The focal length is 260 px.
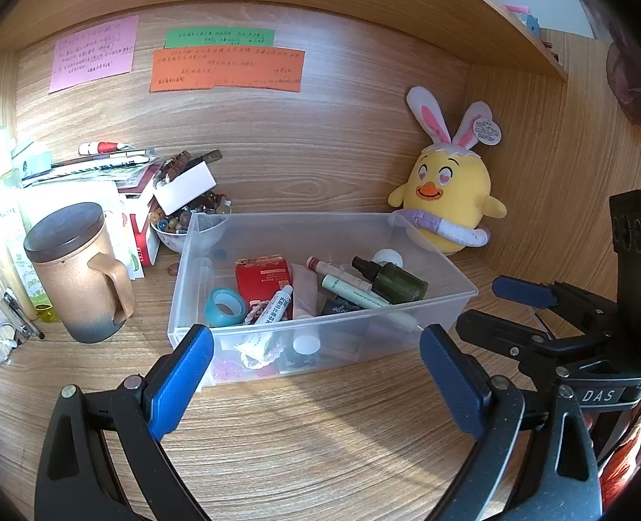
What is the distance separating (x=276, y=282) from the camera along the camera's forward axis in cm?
26.4

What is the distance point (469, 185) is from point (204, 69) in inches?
15.69

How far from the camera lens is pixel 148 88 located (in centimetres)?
23.3

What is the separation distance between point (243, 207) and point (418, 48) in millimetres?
397

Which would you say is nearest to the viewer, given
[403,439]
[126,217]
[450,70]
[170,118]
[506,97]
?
[403,439]

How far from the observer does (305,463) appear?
14.6 cm

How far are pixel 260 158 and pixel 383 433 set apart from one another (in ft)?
1.191

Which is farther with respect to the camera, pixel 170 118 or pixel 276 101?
pixel 276 101

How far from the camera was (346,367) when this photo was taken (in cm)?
22.3

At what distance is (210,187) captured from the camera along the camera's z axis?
282 millimetres

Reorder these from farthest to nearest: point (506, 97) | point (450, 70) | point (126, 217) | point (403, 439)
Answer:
point (450, 70), point (506, 97), point (126, 217), point (403, 439)

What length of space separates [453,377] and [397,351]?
0.559 feet

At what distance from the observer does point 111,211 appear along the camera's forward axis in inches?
7.78

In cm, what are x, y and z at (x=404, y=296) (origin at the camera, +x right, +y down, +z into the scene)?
(8.9, 3.8, 26.6)

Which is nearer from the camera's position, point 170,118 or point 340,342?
point 340,342

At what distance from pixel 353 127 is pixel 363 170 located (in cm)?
7.9

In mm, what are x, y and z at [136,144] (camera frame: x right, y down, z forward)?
(-251, -157, 269)

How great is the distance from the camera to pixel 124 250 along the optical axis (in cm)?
23.1

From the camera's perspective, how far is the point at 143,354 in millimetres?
190

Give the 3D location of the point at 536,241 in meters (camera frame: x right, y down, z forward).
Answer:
(0.334, -0.028, 0.306)

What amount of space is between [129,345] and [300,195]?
12.70 inches

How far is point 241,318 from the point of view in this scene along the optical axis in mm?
224

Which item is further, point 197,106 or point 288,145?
point 288,145
